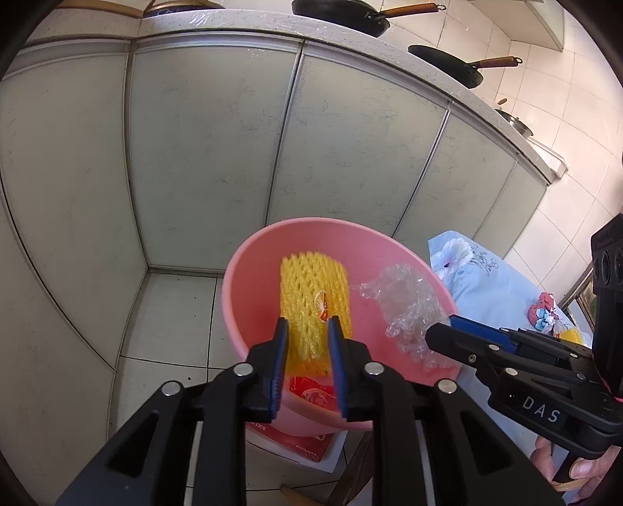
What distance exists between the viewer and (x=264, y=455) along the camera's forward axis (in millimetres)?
291

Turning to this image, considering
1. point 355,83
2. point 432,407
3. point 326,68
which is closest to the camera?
point 432,407

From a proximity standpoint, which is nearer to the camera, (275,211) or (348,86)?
(348,86)

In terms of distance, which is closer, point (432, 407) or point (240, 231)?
point (432, 407)

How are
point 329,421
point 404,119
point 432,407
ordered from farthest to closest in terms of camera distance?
point 404,119 → point 329,421 → point 432,407

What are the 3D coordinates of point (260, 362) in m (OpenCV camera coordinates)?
(-0.018, 0.037, 0.083)

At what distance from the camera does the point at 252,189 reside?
55.9cm

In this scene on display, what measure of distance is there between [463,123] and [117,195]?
0.912 m

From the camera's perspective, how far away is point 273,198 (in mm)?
587

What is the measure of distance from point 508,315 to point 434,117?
50.0 cm

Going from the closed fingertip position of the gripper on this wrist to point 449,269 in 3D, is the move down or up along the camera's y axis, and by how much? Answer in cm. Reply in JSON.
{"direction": "up", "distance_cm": 2.6}

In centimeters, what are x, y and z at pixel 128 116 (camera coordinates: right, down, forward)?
(-41.2, -33.5, 34.9)

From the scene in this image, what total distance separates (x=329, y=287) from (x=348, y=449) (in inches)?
21.77

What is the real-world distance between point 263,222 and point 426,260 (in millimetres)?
617

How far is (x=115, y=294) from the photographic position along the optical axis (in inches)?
17.82

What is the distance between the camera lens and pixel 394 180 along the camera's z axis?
1.947 feet

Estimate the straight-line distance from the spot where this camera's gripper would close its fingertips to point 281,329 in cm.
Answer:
3.0

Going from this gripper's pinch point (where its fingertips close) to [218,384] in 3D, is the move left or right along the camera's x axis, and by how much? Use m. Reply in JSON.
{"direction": "left", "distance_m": 0.029}

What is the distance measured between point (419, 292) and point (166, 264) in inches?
29.45

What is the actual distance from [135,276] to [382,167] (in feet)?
2.498

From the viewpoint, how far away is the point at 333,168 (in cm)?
55.2

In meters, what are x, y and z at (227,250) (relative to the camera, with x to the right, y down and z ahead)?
(-0.241, -0.038, 0.678)

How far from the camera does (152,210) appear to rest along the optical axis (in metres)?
0.536

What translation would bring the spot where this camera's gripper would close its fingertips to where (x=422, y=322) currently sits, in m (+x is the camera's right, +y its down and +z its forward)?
(0.073, 0.003, 0.009)

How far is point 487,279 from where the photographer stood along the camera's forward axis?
0.277 m

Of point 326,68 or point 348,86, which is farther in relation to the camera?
point 348,86

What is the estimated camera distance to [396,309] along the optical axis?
0.143 m
